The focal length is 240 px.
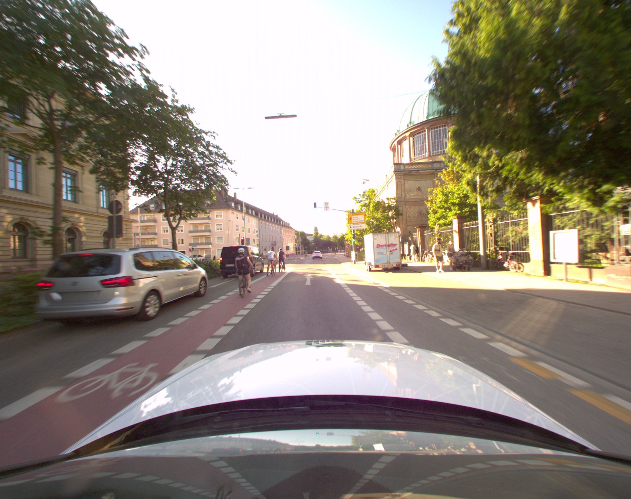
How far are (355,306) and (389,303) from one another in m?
1.08

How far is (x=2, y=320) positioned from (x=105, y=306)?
7.82 feet

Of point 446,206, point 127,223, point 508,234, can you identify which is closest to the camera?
point 508,234

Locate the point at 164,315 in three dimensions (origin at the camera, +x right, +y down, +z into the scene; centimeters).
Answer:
(-382, 166, 620)

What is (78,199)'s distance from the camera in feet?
70.2

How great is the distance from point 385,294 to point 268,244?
68.6 meters

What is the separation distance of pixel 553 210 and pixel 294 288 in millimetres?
10656

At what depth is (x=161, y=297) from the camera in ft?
20.3

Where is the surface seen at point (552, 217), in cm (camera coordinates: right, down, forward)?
(958, -129, 942)

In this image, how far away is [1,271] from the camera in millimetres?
15725

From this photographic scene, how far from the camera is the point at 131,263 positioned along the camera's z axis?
5.28m

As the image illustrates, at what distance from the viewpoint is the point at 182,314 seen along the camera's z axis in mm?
6214

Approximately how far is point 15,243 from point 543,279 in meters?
30.5

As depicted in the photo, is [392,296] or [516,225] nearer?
[392,296]

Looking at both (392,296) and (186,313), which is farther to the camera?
(392,296)

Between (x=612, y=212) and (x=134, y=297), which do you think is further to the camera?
(x=612, y=212)

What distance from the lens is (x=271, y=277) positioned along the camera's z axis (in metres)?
14.7

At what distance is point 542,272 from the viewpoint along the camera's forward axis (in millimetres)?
9449

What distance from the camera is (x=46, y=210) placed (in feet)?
61.2

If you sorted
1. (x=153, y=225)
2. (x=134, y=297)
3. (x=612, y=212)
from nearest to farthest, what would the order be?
(x=134, y=297) → (x=612, y=212) → (x=153, y=225)

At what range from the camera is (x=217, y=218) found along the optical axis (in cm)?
5231

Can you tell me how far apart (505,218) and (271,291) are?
1199cm

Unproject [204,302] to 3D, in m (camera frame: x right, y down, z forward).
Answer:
(-3.51, 1.64, 7.72)
